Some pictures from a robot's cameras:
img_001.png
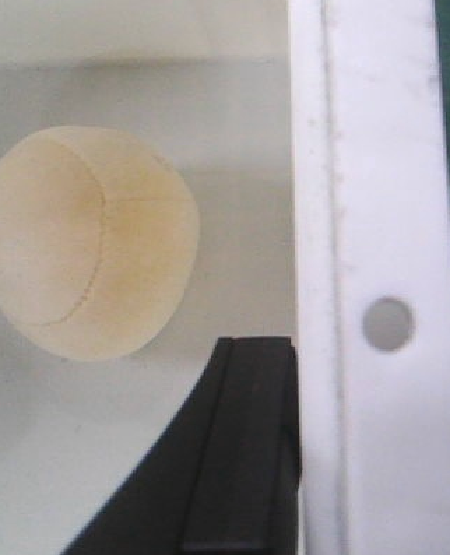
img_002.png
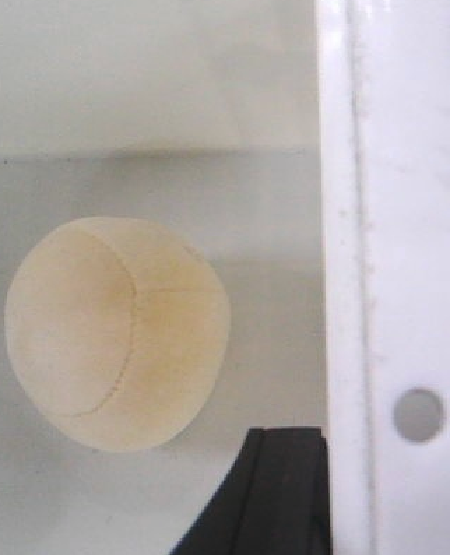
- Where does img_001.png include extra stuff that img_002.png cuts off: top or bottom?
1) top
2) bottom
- 2)
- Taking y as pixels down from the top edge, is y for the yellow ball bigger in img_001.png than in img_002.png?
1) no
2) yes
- 1)
